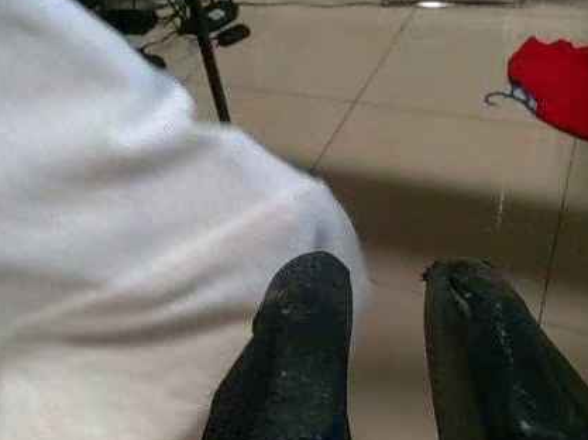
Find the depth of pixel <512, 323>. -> 6.6 cm
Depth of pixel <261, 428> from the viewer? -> 5.7 cm
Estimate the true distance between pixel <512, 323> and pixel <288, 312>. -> 2.7 cm
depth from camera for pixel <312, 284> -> 7.9 cm
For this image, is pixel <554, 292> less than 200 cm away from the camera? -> Yes
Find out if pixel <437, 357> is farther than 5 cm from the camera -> Yes
